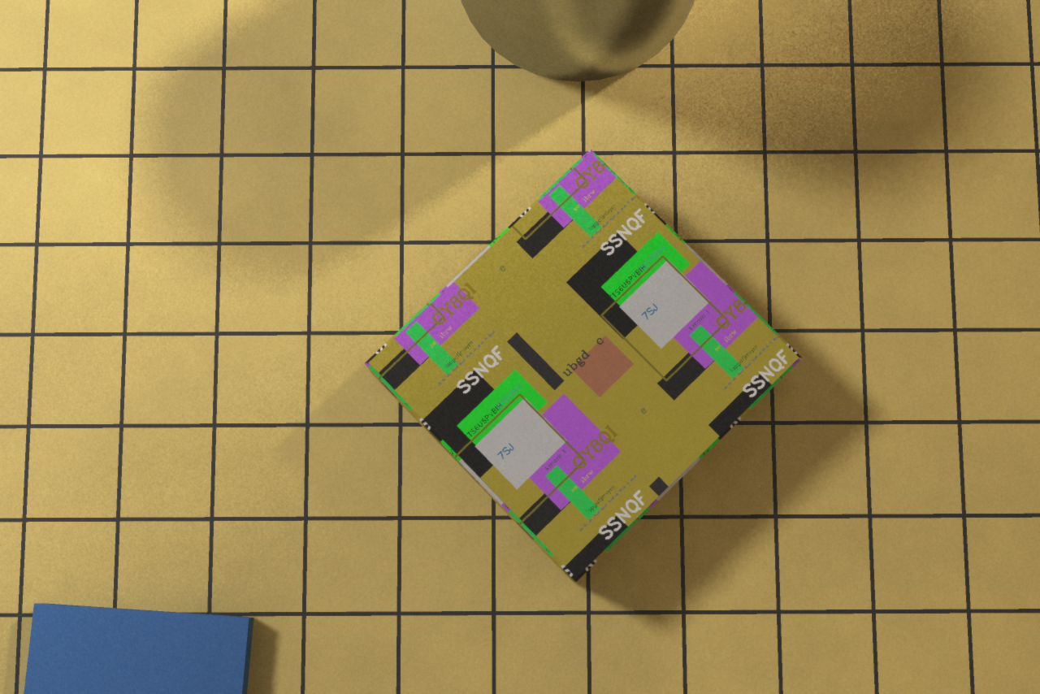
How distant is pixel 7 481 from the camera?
17.19 inches

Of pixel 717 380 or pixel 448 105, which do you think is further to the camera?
pixel 448 105

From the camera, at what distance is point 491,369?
414mm

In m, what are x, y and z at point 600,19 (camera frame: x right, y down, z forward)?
(0.021, -0.086, 0.406)

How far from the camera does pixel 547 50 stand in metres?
0.432

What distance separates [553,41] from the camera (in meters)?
0.424

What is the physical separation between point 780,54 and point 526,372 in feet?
0.415

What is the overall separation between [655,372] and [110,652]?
0.167 metres

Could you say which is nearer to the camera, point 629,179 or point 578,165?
point 578,165

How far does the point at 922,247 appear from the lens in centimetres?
44.6

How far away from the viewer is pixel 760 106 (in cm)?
45.3

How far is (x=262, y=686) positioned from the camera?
42.8 cm

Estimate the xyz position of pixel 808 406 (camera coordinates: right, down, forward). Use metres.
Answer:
(0.082, 0.017, 0.439)

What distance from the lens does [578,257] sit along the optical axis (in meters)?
0.419

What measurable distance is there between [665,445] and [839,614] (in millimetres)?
73

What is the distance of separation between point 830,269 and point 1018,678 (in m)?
0.125
